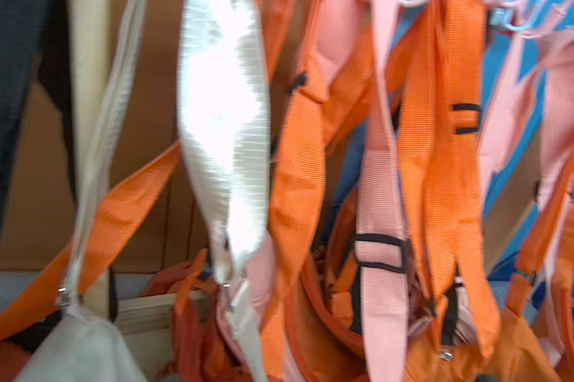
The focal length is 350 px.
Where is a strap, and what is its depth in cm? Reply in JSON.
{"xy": [225, 140], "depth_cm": 21.1}
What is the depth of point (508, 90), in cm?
35.6
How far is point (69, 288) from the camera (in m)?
0.21
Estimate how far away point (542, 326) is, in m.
0.48
